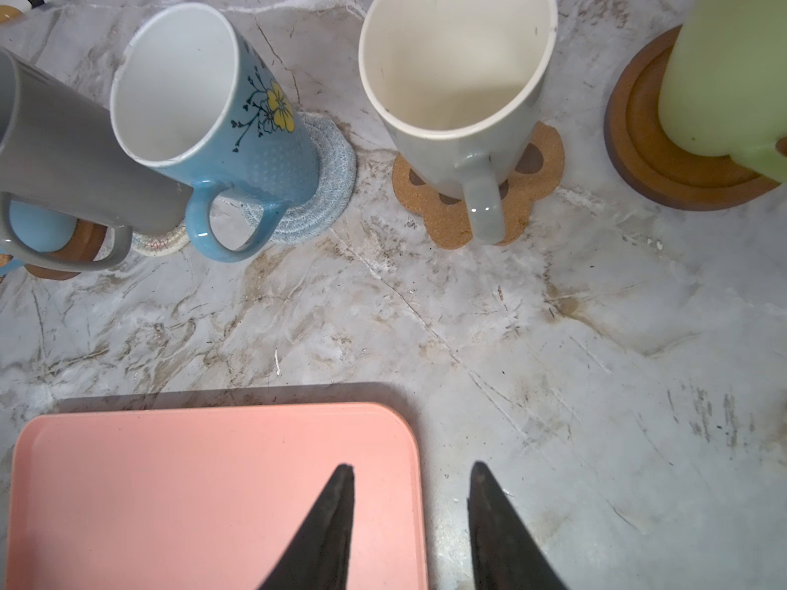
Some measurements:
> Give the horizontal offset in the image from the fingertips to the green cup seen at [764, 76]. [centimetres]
right: 14.1 cm
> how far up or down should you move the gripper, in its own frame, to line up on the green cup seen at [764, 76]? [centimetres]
up: 10.0 cm
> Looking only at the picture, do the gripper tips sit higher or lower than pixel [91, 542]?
higher
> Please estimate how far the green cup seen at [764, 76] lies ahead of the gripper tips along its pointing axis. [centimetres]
8.9 cm
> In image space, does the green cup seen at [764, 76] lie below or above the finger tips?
above
